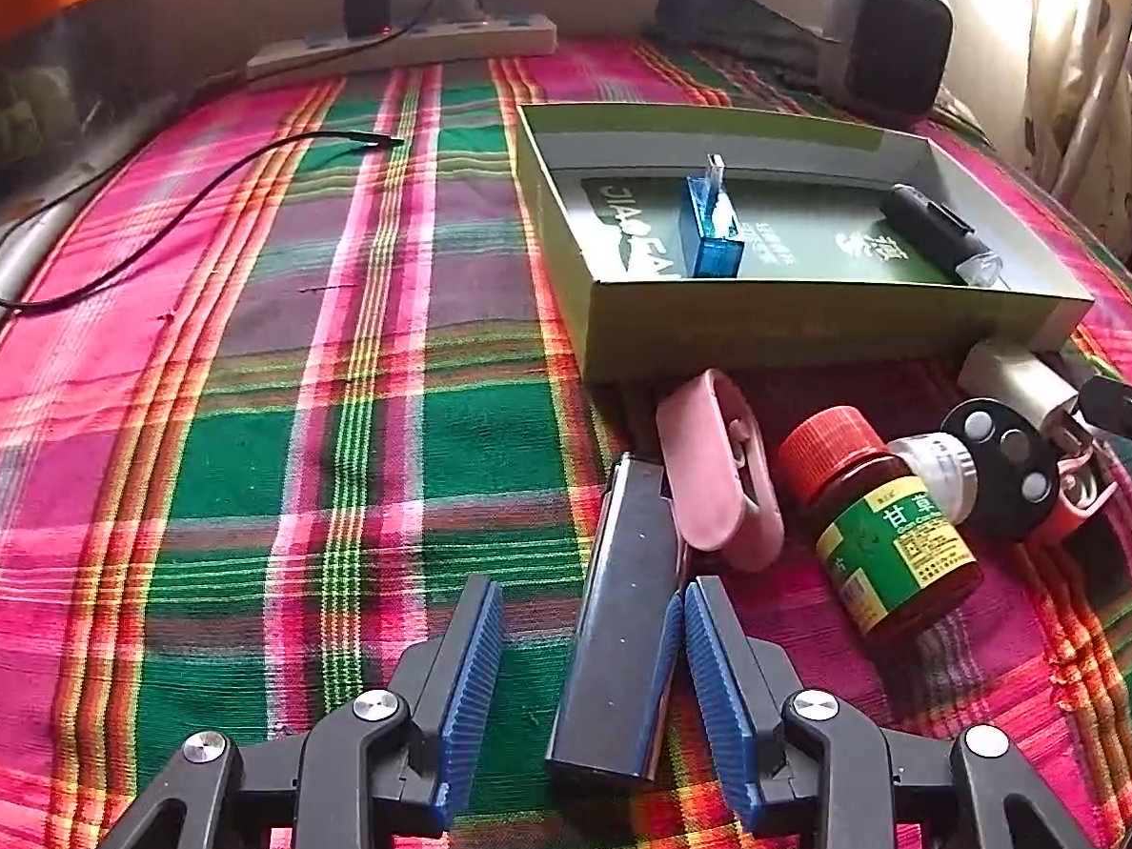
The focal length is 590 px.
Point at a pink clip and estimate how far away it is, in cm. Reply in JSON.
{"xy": [718, 463], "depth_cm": 13.1}
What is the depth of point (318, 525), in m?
0.137
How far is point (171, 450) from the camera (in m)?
0.146
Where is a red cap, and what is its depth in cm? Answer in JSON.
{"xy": [833, 449], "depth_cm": 13.3}
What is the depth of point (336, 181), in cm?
24.6
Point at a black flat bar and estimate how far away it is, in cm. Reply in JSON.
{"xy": [623, 625], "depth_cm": 11.8}
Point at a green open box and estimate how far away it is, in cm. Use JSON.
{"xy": [829, 329], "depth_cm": 17.2}
